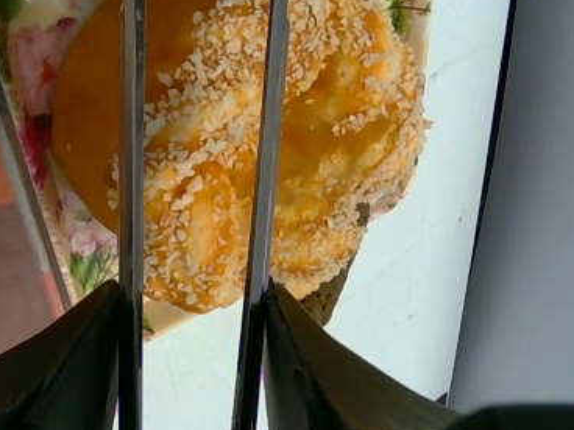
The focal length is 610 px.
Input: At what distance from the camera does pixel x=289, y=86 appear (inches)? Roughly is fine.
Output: Approximately 7 inches.
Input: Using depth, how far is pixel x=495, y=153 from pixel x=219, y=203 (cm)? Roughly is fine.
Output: I get 34 centimeters.
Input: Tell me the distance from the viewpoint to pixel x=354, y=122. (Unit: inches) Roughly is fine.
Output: Depth: 8 inches.
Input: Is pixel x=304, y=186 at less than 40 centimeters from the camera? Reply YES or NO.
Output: YES
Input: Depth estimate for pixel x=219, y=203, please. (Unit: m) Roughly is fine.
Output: Its depth is about 0.19 meters.
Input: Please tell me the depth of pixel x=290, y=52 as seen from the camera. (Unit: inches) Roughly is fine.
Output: The camera is 7 inches from pixel x=290, y=52.
